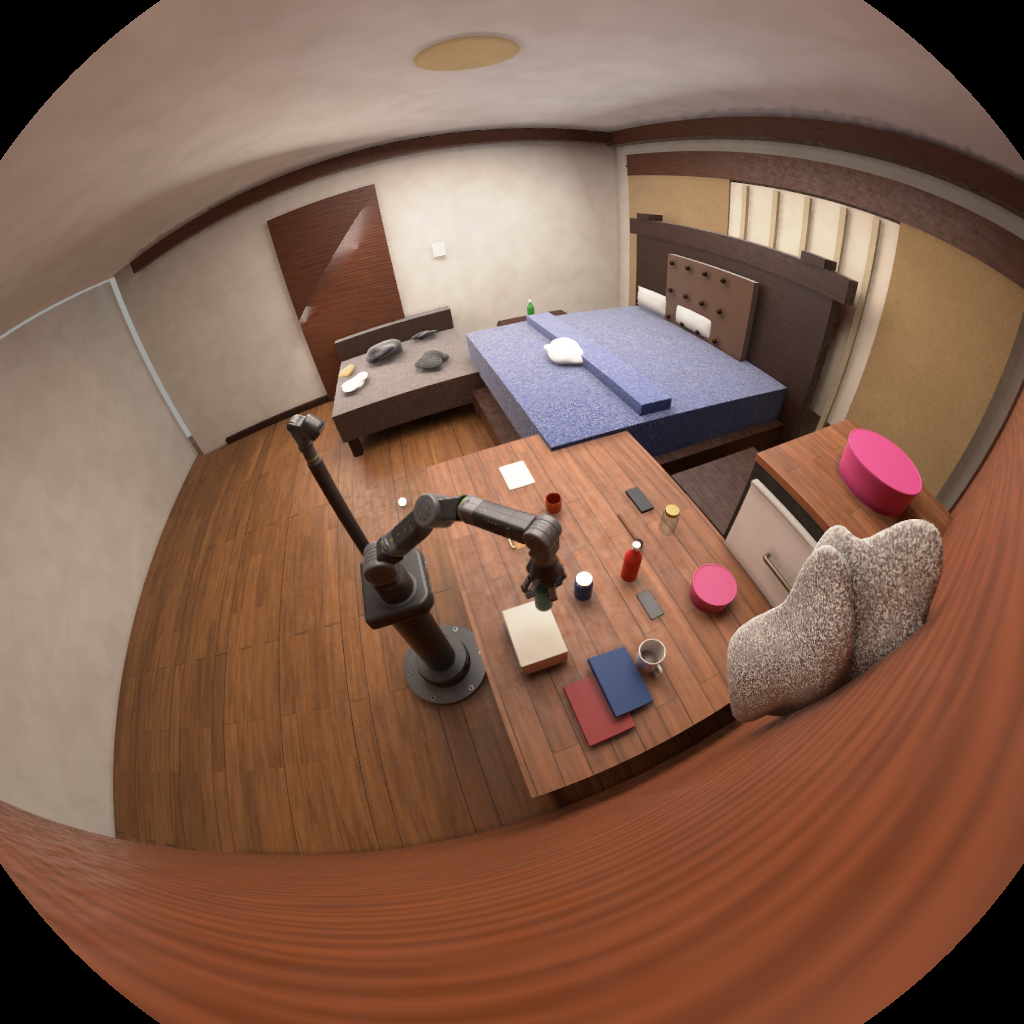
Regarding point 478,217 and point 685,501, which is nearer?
point 685,501

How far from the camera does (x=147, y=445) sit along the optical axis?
9.923 feet

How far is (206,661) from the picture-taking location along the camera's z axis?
2.01 meters

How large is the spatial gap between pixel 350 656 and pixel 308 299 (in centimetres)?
385.5

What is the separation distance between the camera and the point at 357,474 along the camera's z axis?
3.24 m

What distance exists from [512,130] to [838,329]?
3.86 metres

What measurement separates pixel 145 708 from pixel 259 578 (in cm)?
164.5

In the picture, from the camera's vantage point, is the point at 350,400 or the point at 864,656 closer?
the point at 864,656

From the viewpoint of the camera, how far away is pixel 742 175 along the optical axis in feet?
5.78

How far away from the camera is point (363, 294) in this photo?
361.6 centimetres

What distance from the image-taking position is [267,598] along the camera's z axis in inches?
93.58

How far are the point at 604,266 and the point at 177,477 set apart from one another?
652.1cm

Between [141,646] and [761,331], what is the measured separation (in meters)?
5.99

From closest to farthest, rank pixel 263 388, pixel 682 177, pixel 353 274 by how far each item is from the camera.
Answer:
pixel 682 177 < pixel 353 274 < pixel 263 388

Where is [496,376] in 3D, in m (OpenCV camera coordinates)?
(-0.114, -0.994, 2.624)

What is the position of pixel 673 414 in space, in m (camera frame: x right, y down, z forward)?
(0.967, -0.584, 2.050)

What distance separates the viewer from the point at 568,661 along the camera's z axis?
1.20 meters

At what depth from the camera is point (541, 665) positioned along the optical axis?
1.15 meters

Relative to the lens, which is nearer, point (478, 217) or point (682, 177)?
point (682, 177)

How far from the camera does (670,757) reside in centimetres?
147.4

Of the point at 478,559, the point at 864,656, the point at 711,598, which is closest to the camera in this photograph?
the point at 864,656

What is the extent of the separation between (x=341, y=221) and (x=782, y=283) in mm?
4238

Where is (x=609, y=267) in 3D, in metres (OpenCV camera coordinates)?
(1.360, -3.410, 4.332)
